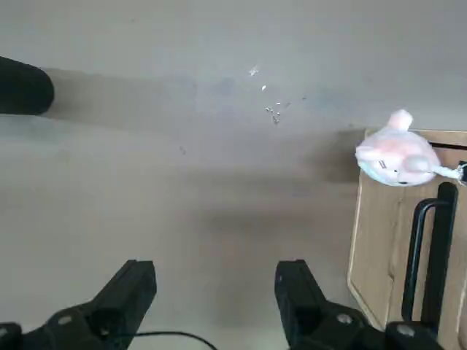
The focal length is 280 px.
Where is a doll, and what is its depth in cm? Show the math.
Pixel: (397, 156)
Endpoints: (387, 184), (429, 143)
Span in pixels = sqrt((429 - 387)^2 + (184 - 143)^2) = 59 px
Physical span ≈ 6.6 cm
Depth = focal length * physical span / span in pixels = 280 * 6.6 / 59 = 31.3 cm
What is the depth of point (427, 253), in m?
0.35
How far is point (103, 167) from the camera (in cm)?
58.4
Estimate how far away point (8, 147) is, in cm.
58.0
